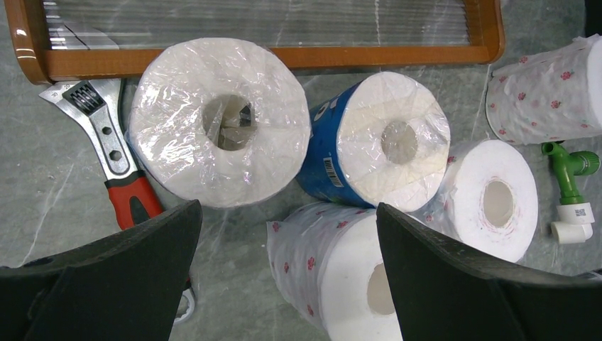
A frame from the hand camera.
**Question:** Viewing this image upside down (turned, not mirrored), which side of the blue roll near (376, 142) is the red-handled wrench near (113, 149) on, left or right?
**Answer:** Right.

**Question:** After trading the spots of the red-handled wrench near (113, 149) and the blue roll near (376, 142), which way would the red-handled wrench near (113, 149) have moved in the picture, left or right?
**Answer:** Right.

**Question:** Treating the picture as a map oriented with north at the top, which is further south: the blue roll near (376, 142) or the flowered roll near (334, 273)?
**Answer:** The flowered roll.

